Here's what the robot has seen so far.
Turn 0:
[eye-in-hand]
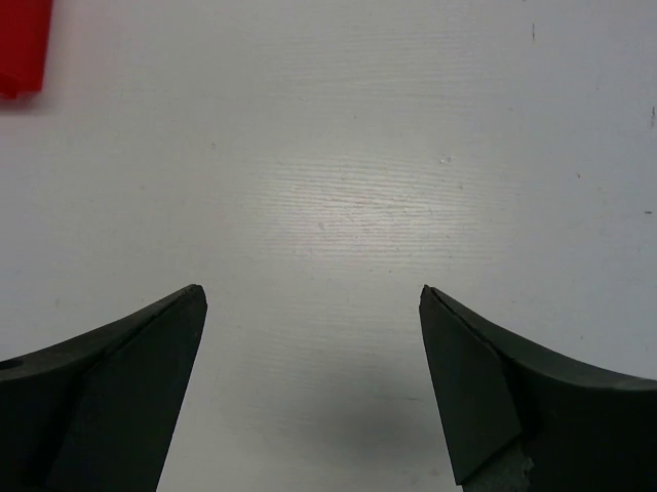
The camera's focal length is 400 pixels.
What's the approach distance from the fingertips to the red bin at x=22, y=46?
about 27.3 cm
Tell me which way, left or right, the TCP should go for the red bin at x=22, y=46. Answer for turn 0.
left
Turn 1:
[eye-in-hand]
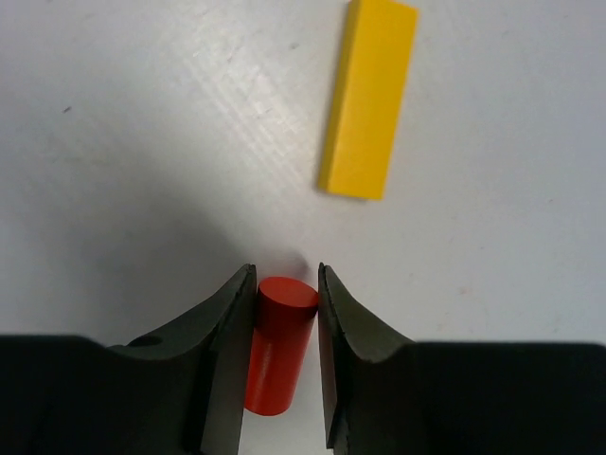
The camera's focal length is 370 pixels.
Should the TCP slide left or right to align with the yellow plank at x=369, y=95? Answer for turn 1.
right
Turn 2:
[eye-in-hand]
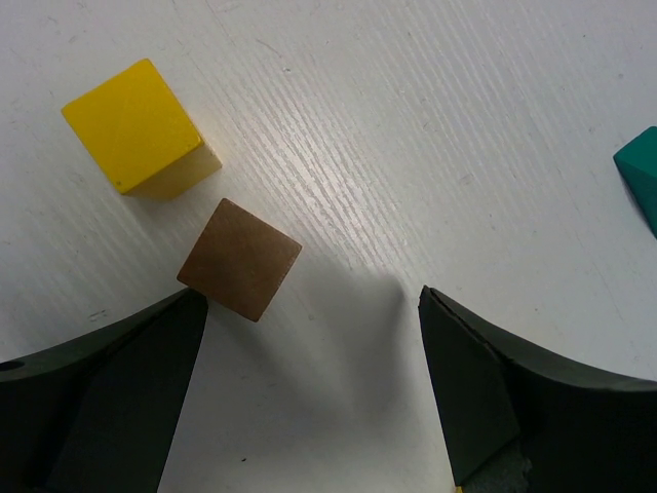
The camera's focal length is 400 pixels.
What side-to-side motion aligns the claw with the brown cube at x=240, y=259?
left by 1.6 cm
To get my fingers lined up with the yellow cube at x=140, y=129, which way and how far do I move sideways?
left by 4.0 cm
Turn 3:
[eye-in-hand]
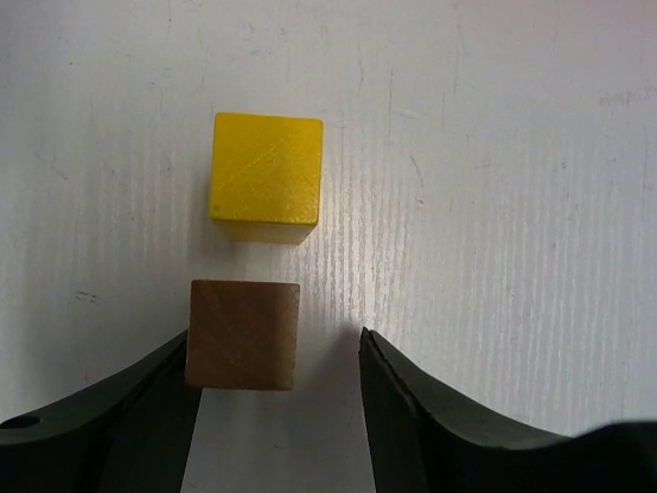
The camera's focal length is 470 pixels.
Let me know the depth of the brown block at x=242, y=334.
about 10.2 cm
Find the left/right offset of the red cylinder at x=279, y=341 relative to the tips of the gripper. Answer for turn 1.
left by 0.2 cm
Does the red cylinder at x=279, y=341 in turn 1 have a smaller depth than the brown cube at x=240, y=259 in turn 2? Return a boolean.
false
